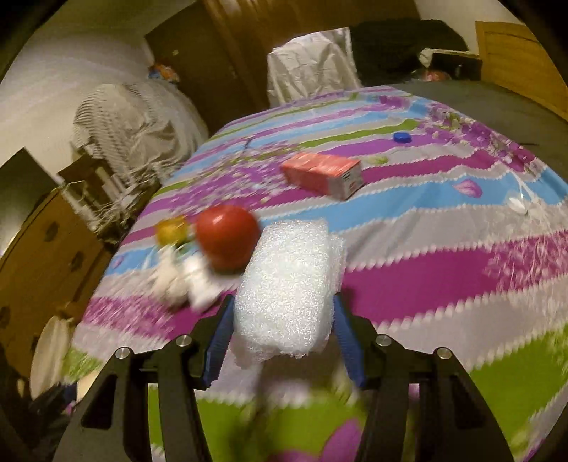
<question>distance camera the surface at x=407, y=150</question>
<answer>roughly 0.313m</answer>
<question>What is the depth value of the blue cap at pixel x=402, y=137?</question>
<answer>roughly 0.343m</answer>
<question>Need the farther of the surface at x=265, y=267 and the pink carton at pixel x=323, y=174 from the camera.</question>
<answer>the pink carton at pixel x=323, y=174</answer>
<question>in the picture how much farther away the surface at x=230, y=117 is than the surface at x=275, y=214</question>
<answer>roughly 1.960m</answer>
